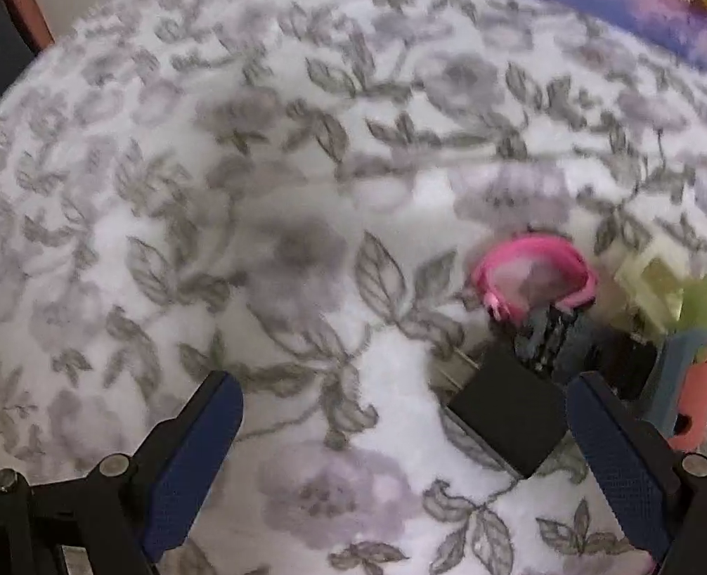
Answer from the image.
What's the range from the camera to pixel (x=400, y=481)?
The camera is 7.6 in from pixel (x=400, y=481).
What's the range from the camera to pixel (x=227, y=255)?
The camera is 9.8 in from pixel (x=227, y=255).
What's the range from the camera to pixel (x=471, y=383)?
The camera is 7.2 in from pixel (x=471, y=383).
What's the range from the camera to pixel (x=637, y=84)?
The camera is 10.7 in from pixel (x=637, y=84).
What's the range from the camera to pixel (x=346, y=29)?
The camera is 12.7 in from pixel (x=346, y=29).
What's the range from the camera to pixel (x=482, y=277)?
The camera is 8.6 in from pixel (x=482, y=277).
